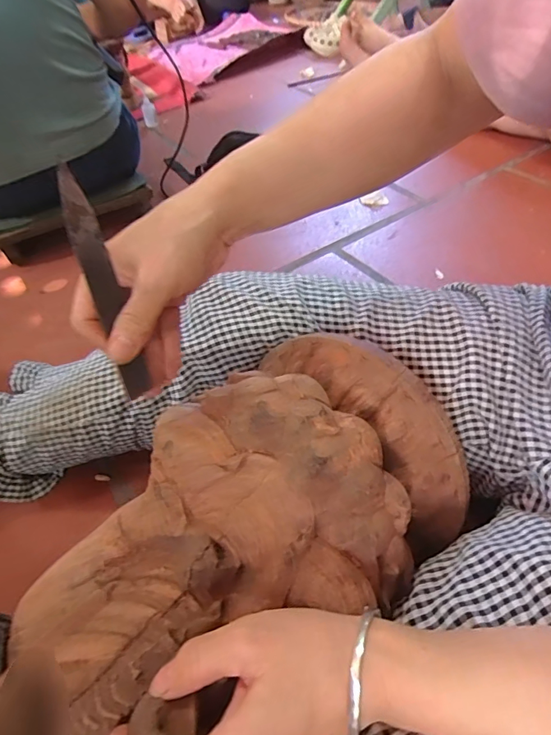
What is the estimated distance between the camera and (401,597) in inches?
11.81

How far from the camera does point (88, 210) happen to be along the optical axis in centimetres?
26.4

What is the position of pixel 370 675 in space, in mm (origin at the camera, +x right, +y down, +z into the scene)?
(45, 147, 211)

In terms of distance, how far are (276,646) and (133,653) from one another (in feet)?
0.35

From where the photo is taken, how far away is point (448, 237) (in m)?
0.80

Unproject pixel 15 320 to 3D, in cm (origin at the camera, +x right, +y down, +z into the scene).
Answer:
(-41.8, -7.5, 71.2)

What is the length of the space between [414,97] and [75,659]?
41.3 cm

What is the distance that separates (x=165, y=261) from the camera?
26.8 cm

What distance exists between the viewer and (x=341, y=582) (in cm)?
26.2

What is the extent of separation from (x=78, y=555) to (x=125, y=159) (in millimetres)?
737

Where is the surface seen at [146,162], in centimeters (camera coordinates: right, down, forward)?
(-31.7, -50.5, 109.0)

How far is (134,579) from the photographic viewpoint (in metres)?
0.29

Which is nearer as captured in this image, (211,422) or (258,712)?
(258,712)

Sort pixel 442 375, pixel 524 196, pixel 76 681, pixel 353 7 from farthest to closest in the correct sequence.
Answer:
pixel 353 7 → pixel 524 196 → pixel 442 375 → pixel 76 681

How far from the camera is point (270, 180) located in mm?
294

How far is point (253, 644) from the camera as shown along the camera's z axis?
21.1 cm

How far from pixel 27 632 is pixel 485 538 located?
30.3 cm

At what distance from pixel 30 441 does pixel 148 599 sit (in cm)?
26.1

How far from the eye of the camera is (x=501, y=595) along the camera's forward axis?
10.37 inches

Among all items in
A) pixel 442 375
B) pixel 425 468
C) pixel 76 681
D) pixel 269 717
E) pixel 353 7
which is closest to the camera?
pixel 269 717

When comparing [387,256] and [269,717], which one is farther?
[387,256]

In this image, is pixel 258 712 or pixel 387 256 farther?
pixel 387 256

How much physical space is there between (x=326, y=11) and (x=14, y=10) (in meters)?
2.00
